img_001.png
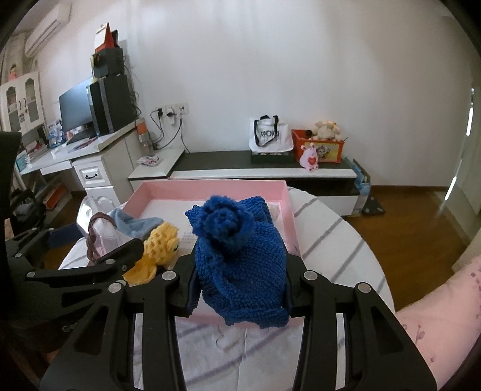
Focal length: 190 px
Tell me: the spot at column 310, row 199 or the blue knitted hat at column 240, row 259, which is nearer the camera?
blue knitted hat at column 240, row 259
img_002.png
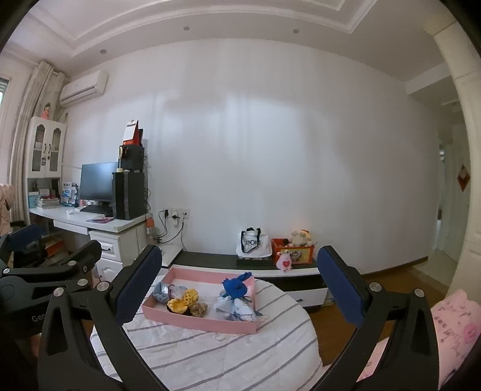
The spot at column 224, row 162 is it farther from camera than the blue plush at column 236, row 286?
Yes.
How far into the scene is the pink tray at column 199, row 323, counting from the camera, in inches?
14.5
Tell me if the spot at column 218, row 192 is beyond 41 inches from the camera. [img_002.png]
Yes.
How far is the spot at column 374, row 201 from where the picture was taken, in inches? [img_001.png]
56.3
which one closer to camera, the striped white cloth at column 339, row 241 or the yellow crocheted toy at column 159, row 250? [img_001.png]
yellow crocheted toy
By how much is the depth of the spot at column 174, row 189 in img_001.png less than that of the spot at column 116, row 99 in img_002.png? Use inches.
49.3
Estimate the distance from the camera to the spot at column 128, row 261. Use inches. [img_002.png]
48.7
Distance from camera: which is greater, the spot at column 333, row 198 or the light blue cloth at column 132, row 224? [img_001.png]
spot at column 333, row 198
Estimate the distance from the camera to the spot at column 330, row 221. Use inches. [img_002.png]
65.3
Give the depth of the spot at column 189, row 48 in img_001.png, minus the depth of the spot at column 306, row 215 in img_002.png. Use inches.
-27.2
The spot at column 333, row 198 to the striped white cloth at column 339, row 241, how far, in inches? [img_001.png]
39.3
